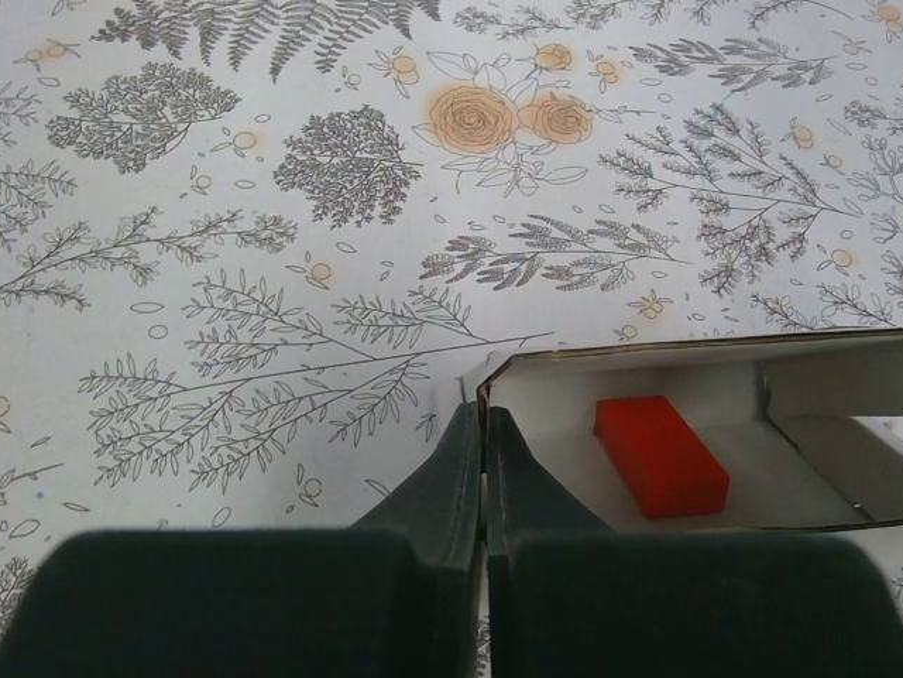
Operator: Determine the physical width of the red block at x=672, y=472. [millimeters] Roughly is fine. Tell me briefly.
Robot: About 27 mm, judging by the image.
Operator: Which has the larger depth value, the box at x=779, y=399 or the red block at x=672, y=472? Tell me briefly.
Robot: That would be the box.
